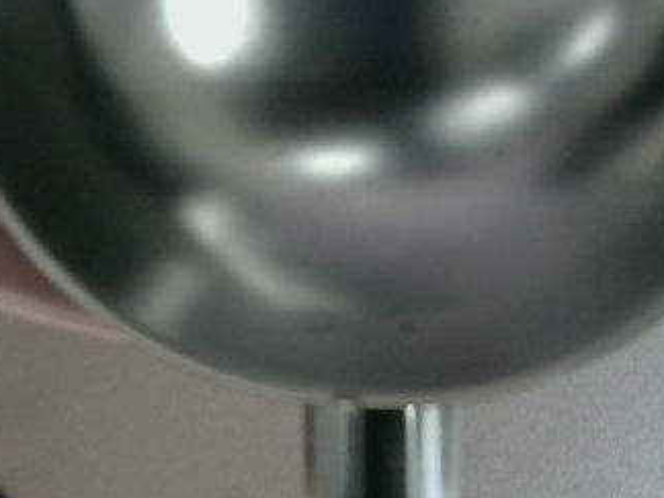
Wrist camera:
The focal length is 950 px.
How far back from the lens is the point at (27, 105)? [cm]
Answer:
10.8
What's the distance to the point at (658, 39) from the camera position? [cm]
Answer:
12.0
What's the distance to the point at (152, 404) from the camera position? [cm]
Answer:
23.6
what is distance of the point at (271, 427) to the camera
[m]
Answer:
0.243
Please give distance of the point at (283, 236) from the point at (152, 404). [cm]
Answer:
13.4
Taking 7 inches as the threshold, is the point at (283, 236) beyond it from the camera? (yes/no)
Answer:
No
